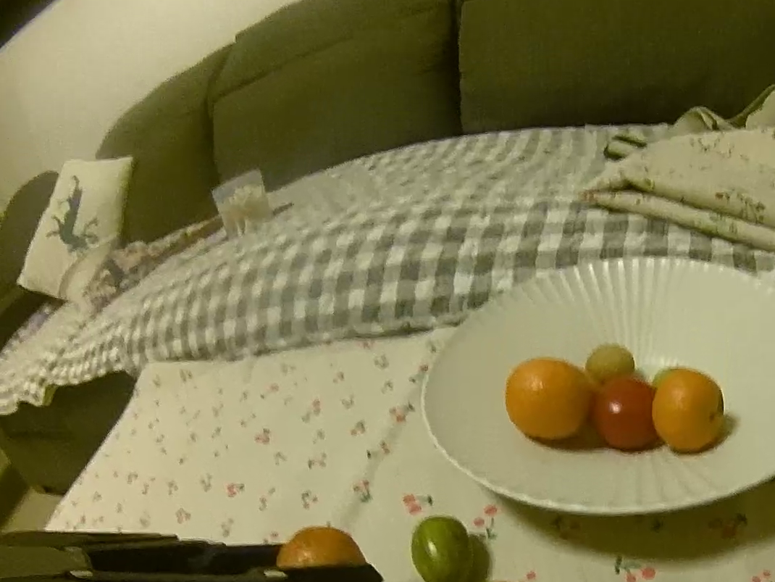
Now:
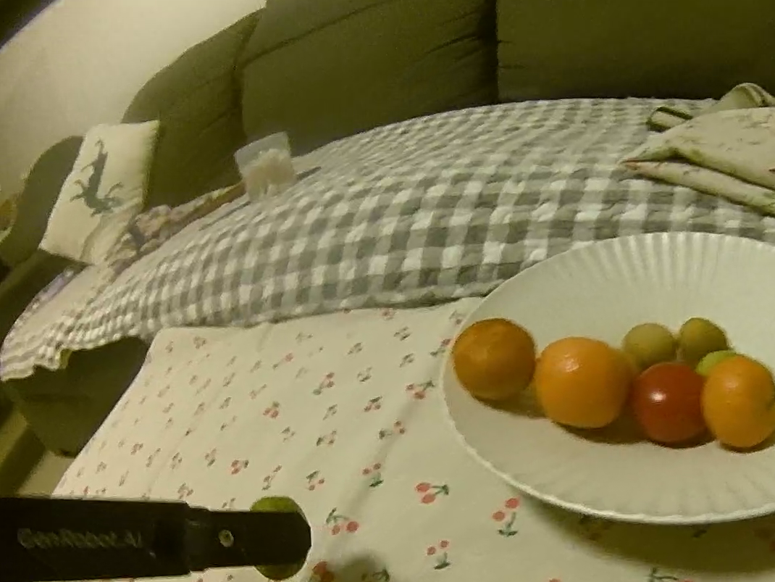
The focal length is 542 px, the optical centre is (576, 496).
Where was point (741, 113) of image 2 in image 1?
[692, 138]
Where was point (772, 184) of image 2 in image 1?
[718, 207]
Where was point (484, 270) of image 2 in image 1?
[455, 301]
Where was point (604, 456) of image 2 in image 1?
[570, 463]
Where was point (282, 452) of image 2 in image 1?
[276, 475]
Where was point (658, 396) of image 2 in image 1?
[615, 407]
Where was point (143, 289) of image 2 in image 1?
[127, 325]
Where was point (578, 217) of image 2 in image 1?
[540, 247]
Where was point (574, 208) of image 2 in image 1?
[536, 239]
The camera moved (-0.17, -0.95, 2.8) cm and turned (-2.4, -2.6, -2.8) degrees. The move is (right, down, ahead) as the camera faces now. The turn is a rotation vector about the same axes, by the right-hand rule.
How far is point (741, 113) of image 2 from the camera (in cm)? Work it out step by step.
In image 1: (692, 138)
Lens distortion: too large to triangulate
Depth ≈ 40.7 cm
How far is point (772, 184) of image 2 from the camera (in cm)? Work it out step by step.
In image 1: (718, 207)
Lens distortion: too large to triangulate
Depth ≈ 29.3 cm
